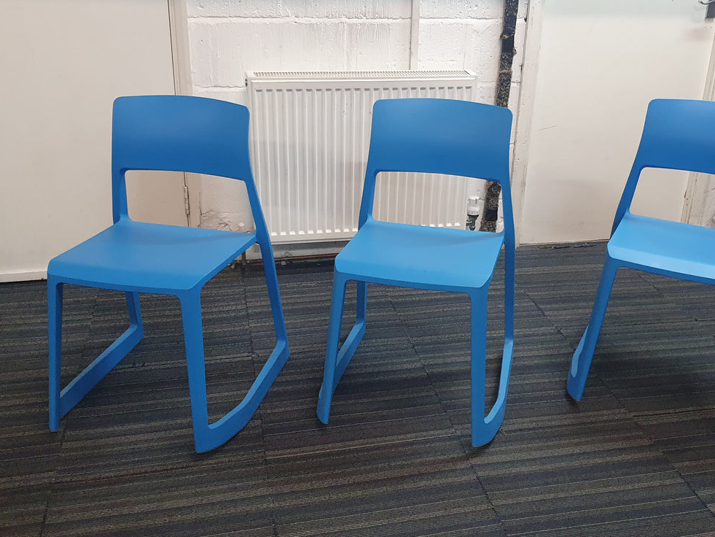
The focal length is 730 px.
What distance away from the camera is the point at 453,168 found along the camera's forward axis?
6.65ft

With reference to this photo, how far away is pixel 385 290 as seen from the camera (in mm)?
2757

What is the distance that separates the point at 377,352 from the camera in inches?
91.5

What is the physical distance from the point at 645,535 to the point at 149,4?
2201 millimetres

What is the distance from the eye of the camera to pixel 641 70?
290cm

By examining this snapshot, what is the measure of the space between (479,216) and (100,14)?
1.60 m

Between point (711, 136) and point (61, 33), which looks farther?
point (61, 33)

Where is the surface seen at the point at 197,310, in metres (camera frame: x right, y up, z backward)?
(-0.37, -0.10, -1.73)

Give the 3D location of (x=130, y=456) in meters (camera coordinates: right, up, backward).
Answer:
(-0.57, -0.47, -1.85)

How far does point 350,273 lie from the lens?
1.78m

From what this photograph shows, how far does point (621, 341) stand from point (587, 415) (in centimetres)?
49

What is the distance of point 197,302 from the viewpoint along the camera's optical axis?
1.72 m

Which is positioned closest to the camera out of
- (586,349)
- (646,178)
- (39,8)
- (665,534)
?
(665,534)

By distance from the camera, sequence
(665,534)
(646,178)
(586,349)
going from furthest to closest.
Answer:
(646,178)
(586,349)
(665,534)

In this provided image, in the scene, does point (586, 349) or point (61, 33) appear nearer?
point (586, 349)

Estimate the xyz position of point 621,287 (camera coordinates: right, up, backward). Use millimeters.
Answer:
(1037, -73, -2797)

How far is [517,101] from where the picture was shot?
2.87 meters

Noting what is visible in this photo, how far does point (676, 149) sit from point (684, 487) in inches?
37.5

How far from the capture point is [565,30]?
2790mm

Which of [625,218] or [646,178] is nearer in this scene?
[625,218]

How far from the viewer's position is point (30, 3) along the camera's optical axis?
243cm

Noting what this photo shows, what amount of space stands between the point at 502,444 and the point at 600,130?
162 cm

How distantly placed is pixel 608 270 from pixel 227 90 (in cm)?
151
